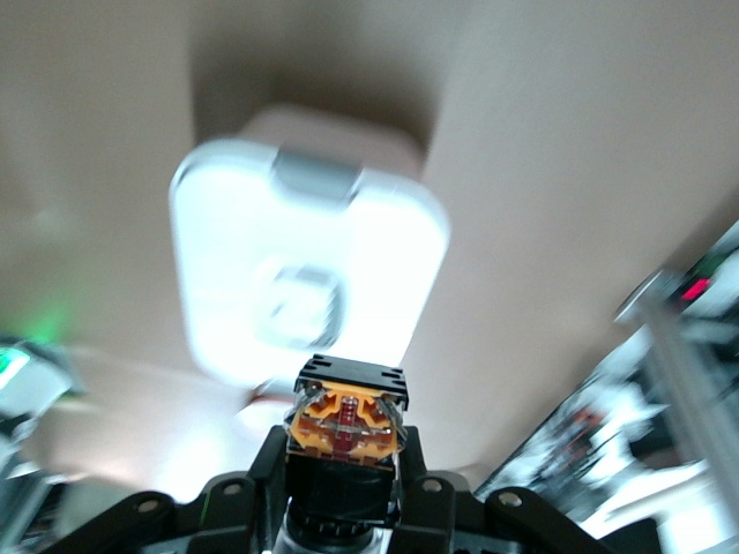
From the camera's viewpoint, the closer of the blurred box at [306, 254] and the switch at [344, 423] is the switch.
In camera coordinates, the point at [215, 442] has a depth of 107.7 cm.
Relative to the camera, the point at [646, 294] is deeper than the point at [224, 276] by 15.6 cm.
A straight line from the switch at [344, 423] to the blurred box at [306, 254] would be 27.9 cm long.
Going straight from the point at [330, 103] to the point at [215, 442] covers 90.8 cm.
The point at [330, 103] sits 46.0 cm from the camera.
